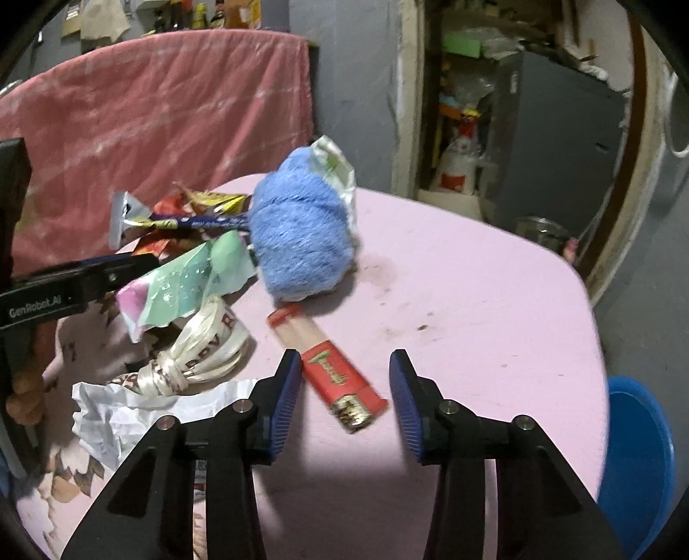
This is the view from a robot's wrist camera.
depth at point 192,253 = 0.142 meters.
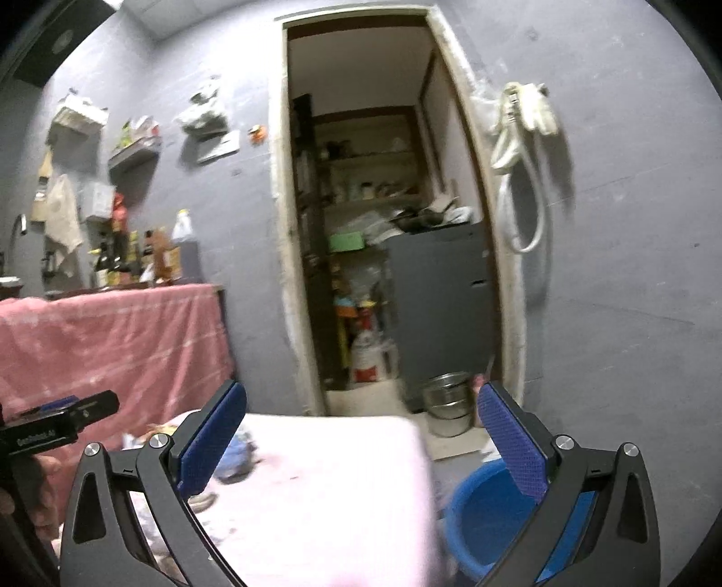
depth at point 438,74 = 1.268 meters.
